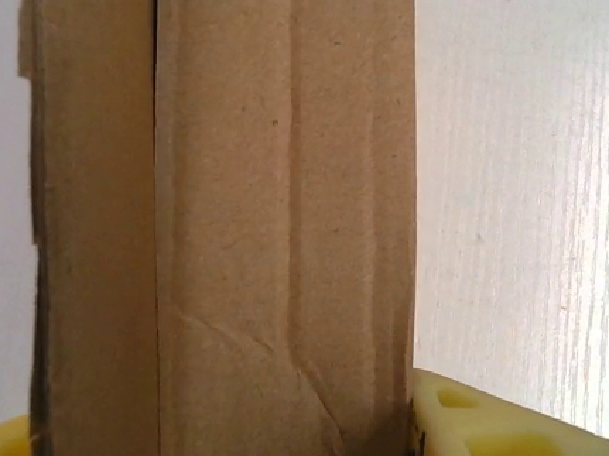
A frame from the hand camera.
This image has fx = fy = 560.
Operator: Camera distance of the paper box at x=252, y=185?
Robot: 0.078 meters
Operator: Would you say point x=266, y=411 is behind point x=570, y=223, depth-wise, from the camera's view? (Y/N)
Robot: N
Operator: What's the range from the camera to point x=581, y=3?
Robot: 0.183 meters
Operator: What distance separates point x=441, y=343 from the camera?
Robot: 0.182 meters
